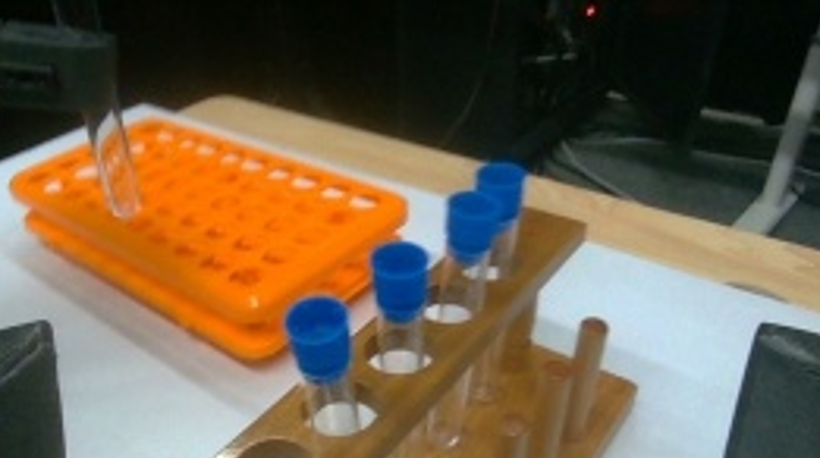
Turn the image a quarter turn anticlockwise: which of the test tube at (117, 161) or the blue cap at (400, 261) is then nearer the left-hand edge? the test tube
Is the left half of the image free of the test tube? no
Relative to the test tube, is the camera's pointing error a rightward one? yes
